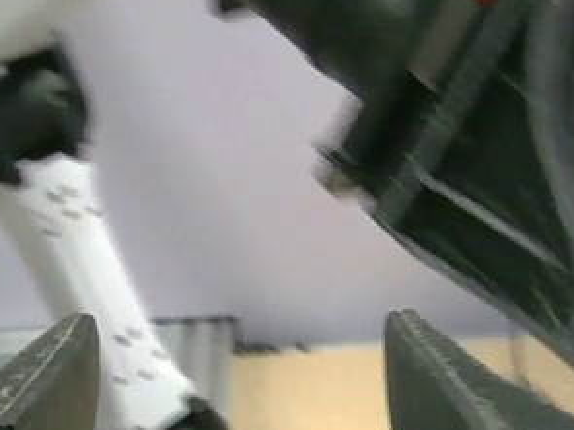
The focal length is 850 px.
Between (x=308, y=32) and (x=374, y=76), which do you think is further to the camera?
(x=308, y=32)

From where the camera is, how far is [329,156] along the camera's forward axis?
10.68 inches

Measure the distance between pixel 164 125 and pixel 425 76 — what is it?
0.572 metres

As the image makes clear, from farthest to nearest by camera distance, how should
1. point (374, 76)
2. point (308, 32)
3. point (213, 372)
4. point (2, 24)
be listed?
1. point (213, 372)
2. point (2, 24)
3. point (308, 32)
4. point (374, 76)

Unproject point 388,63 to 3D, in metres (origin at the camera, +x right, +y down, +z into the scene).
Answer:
(0.031, -0.046, 0.263)

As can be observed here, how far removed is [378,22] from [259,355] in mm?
651

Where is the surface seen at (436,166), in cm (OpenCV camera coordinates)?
(4.7, -1.5, 26.8)

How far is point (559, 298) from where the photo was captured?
0.855 feet

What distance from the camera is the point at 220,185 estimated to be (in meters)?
0.841

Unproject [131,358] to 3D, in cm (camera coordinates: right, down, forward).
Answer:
(-10.6, 9.7, 56.5)

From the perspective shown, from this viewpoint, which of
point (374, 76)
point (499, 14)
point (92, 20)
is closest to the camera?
point (499, 14)

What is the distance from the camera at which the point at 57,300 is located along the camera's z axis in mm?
560

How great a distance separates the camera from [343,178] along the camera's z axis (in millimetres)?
271

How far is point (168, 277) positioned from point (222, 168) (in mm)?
144

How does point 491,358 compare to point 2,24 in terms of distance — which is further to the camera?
point 491,358

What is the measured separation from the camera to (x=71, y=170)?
0.546 meters

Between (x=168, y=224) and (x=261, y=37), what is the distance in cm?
22.0

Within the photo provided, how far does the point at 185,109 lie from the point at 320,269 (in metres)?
0.223

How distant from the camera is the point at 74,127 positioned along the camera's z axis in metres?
0.541

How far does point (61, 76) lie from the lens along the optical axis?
0.532 metres

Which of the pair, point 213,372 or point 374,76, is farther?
point 213,372

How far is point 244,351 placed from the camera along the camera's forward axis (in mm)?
902

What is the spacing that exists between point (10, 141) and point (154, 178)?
32.1 centimetres
